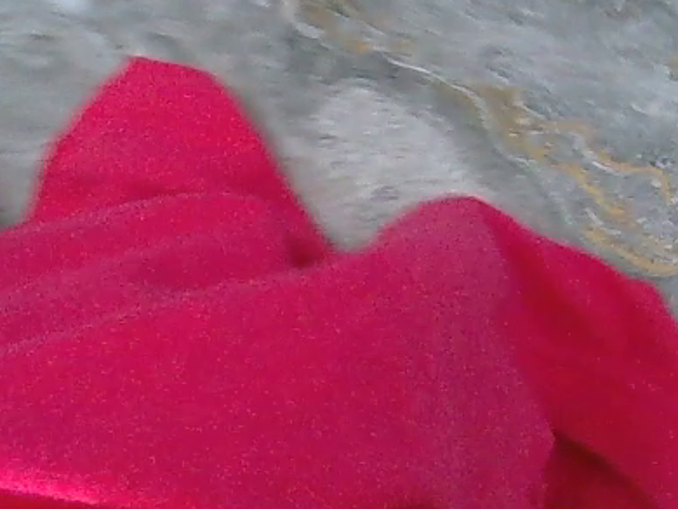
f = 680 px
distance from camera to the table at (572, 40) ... 216 mm
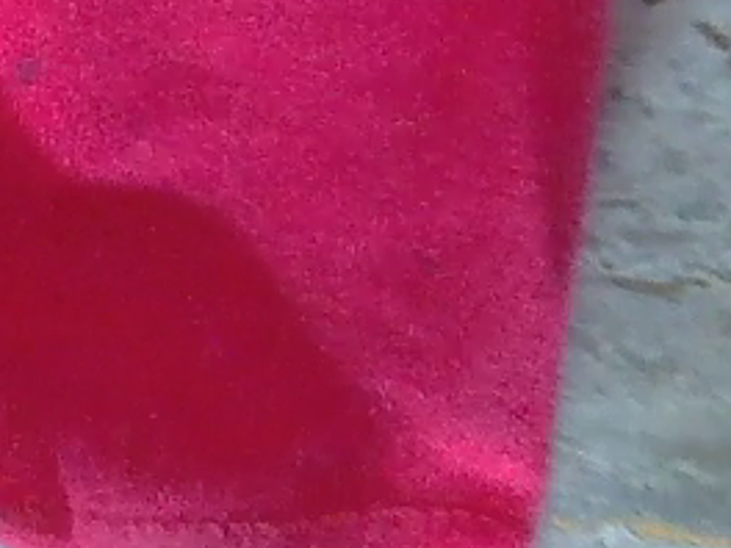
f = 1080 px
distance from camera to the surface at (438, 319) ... 101 mm
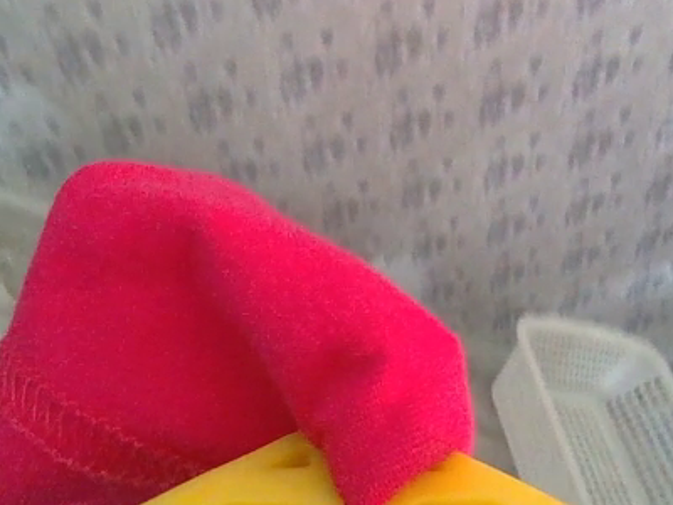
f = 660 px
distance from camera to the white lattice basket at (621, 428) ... 851 mm
